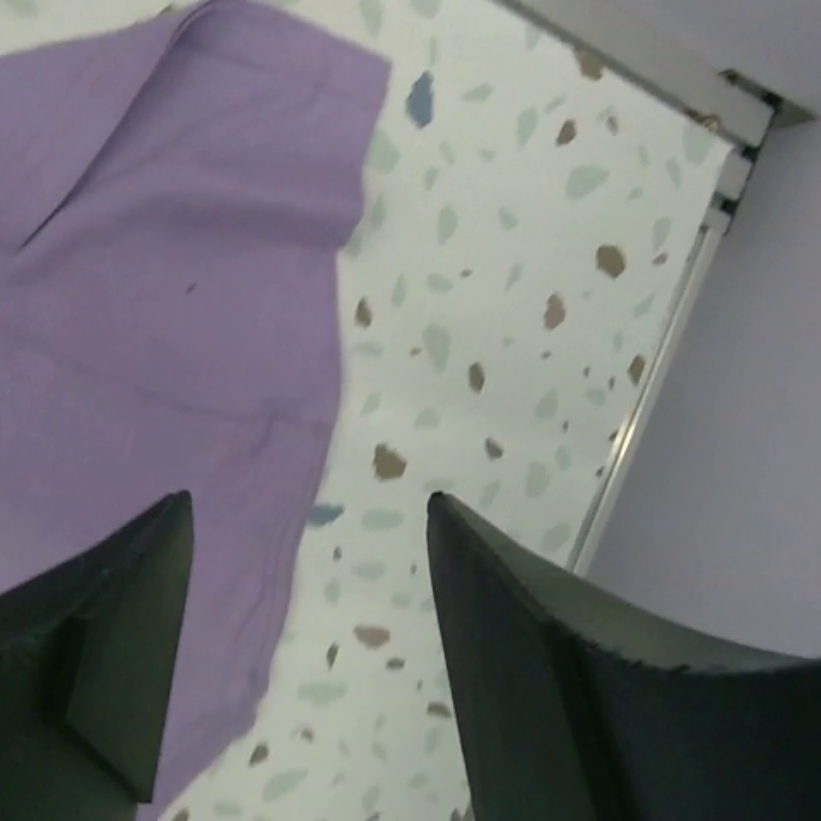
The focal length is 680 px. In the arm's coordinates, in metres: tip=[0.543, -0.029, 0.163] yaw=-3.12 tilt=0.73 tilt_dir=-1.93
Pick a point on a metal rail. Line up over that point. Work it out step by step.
Metal rail: pixel (649, 395)
Going straight down, the gripper lands at: (207, 396)
Offset right in the picture ≈ 0.250 m
Offset up in the picture ≈ -0.016 m
Picture right, in the arm's axes = (cos(yaw), sin(yaw)) = (cos(-3.12), sin(-3.12)) = (-1.000, -0.022)
Picture up, in the arm's axes = (-sin(yaw), cos(yaw)) = (0.022, -1.000)
Move = offset right * picture right + offset up * picture up = 0.250 * (-1.000, -0.022) + (-0.016) * (0.022, -1.000) = (-0.250, 0.011) m
Target = tip + move = (0.543, -0.029) + (-0.250, 0.011) = (0.293, -0.018) m
Distance to move = sqrt((-0.250)^2 + 0.011^2) = 0.250 m
Lined up before the move (within 0.02 m)? 0.250 >= 0.02, so no
